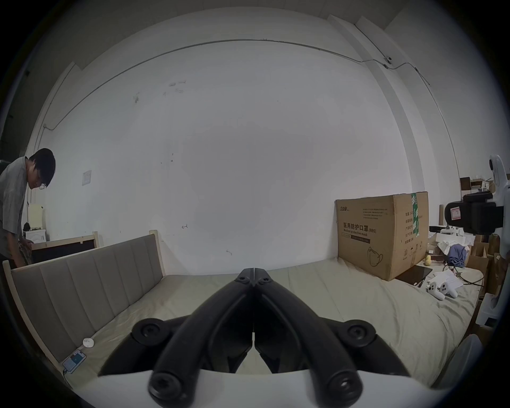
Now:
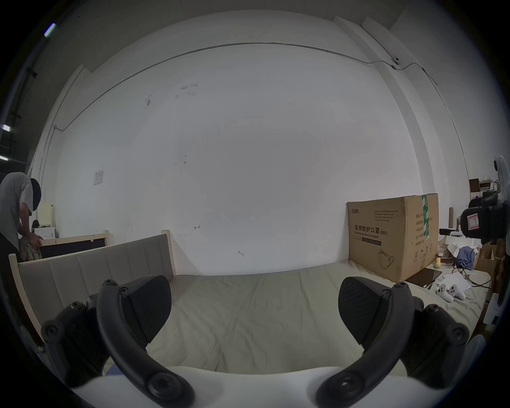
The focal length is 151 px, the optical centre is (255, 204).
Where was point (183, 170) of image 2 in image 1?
[170, 169]
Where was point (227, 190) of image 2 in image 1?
[214, 189]
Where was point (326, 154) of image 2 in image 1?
[314, 152]
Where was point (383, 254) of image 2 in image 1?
[372, 251]
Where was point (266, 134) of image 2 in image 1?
[254, 132]
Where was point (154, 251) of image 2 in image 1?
[142, 252]
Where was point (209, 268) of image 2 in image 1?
[198, 268]
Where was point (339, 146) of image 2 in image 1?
[328, 144]
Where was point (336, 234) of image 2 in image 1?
[325, 232]
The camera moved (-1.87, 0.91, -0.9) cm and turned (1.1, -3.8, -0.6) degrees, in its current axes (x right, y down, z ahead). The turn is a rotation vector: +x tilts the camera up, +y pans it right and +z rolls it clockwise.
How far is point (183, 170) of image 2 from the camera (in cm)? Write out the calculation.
Match in image 1: (170, 169)
Lens distortion: too large to triangulate
Estimated depth ≈ 116.0 cm
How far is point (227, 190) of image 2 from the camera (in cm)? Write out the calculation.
Match in image 1: (214, 189)
Lens distortion: small
With the camera's turn undone = (214, 189) rotated by (-1.1, 3.8, 0.6) degrees = (225, 192)
Disparity in x = 225 − 227 = -2 px, too small to triangulate
Estimated depth ≈ 115.3 cm
